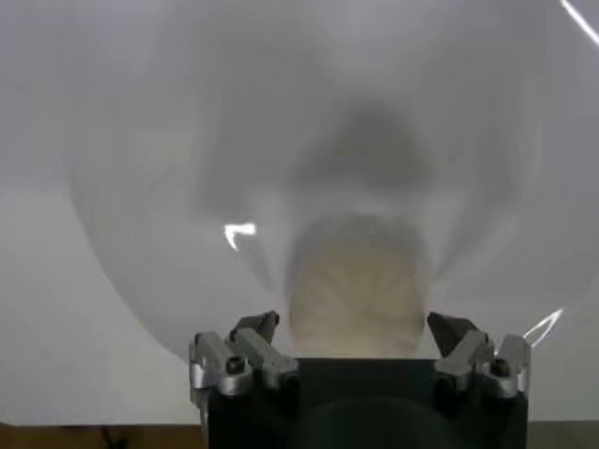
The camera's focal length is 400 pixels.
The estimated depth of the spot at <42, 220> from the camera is 25 centimeters.
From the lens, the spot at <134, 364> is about 27 centimeters away.
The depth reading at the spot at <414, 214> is 25 centimeters.
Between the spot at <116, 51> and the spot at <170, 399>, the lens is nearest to the spot at <116, 51>.
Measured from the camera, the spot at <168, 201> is 24 centimeters away.
